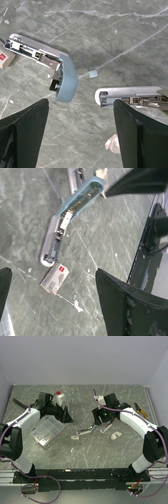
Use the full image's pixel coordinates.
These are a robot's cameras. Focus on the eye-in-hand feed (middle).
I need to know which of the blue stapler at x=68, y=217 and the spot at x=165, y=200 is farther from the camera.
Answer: The spot at x=165, y=200 lies farther out.
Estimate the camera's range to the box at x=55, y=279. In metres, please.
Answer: It's about 0.272 metres away.
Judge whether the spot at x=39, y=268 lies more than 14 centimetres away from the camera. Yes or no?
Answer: Yes
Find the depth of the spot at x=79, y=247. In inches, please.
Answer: Maybe 13.5 inches.
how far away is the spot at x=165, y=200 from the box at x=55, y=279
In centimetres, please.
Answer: ~59.4 centimetres
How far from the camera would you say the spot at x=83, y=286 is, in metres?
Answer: I'd say 0.340 metres.
